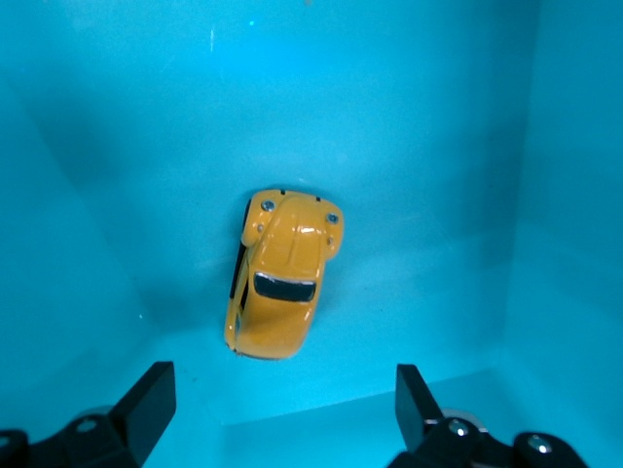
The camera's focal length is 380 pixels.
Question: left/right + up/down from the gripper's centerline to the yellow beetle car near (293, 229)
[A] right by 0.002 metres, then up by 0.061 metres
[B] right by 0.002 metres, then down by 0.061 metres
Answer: A

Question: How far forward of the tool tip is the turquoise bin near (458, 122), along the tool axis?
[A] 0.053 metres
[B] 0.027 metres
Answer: B

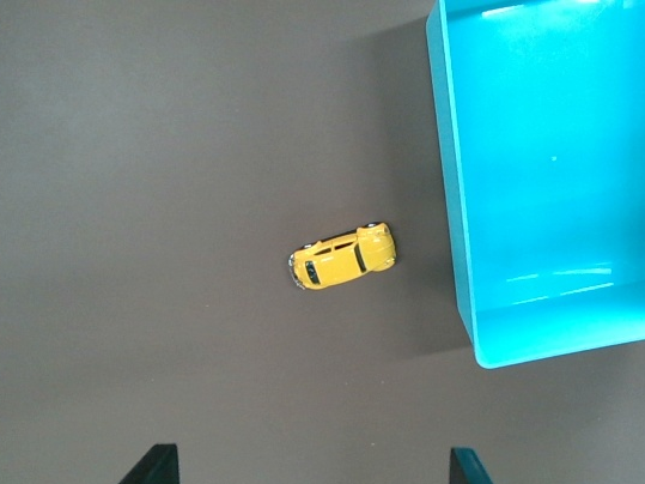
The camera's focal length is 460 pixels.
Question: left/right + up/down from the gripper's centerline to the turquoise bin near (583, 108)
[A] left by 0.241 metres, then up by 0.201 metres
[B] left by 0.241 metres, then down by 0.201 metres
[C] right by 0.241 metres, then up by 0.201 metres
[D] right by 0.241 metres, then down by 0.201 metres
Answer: C

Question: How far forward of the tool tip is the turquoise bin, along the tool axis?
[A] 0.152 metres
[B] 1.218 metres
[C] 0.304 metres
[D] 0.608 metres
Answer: C

